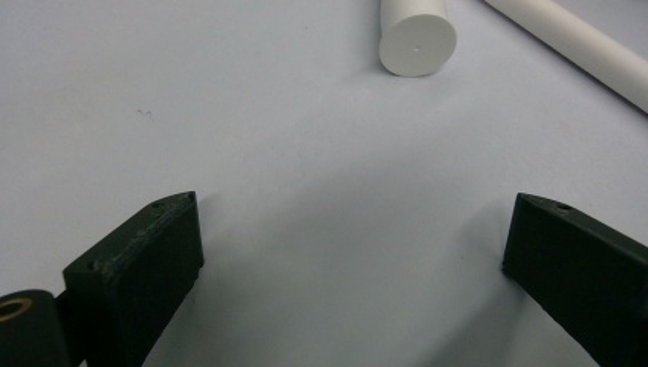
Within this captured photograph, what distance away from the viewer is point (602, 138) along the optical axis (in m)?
0.115

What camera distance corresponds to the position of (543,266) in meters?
0.072

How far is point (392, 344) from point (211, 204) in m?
0.068

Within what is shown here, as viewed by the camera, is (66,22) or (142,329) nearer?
(142,329)

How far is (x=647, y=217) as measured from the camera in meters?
0.102

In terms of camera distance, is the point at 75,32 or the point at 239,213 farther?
the point at 75,32

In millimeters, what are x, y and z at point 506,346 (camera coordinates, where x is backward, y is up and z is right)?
(-86, -43, 48)

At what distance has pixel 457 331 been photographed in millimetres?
88

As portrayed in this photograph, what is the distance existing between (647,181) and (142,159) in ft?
0.553

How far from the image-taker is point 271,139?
11.7cm

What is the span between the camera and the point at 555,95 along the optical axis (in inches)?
4.90

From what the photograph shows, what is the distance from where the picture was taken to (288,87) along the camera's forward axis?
128 millimetres

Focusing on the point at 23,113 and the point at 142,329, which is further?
the point at 23,113

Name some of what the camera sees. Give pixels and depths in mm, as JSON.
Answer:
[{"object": "short white cylinder", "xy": [416, 38], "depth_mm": 114}, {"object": "long white rod", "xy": [573, 46], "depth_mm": 126}]

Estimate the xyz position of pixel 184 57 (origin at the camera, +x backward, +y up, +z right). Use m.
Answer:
(-0.136, 0.052, -0.057)

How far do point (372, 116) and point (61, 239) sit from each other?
109 mm

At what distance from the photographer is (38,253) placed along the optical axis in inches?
3.93

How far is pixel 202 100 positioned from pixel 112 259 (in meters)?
0.082
